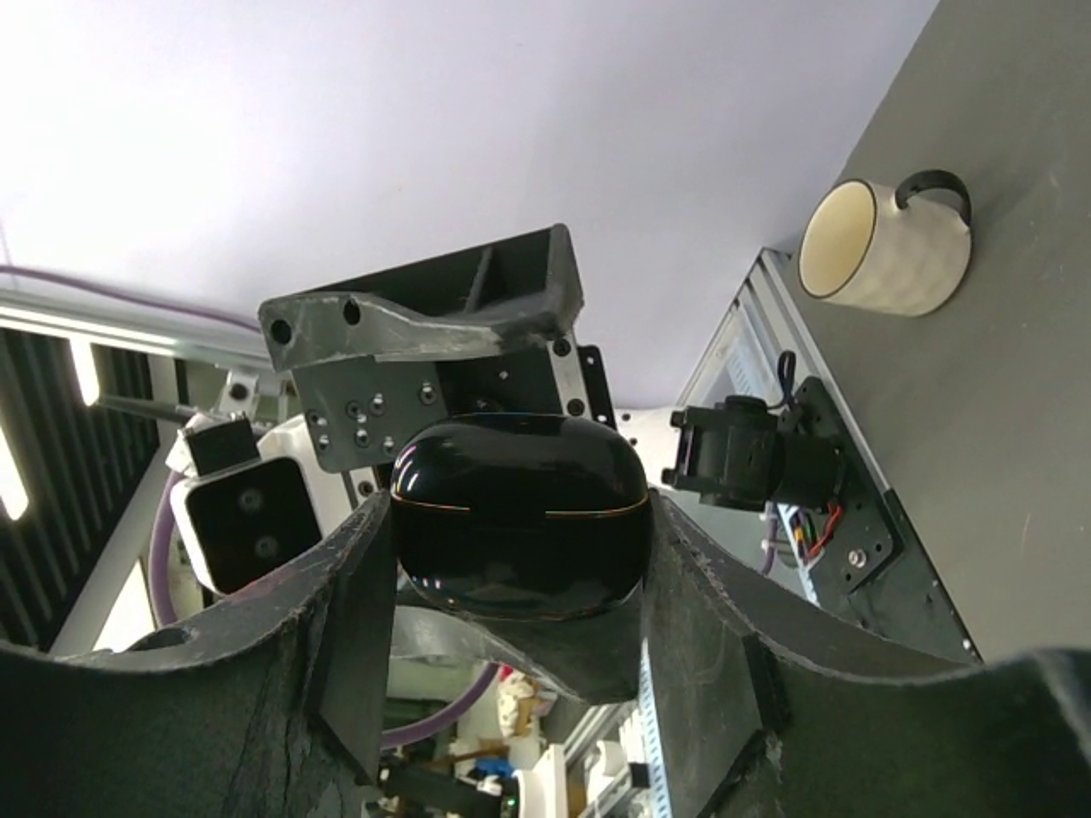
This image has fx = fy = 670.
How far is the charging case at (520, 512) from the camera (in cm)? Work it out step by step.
Actual size ≈ 4.2 cm
Edges: (515, 619), (525, 414)
Size in the image = √((525 − 515)² + (619 − 414)²) = 205 px
Distance from the camera = focal length × actual size ÷ size in the image = 670 × 4.2 ÷ 205 = 13.7 cm
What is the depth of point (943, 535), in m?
0.454
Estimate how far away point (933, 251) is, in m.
0.460
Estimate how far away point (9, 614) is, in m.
3.211
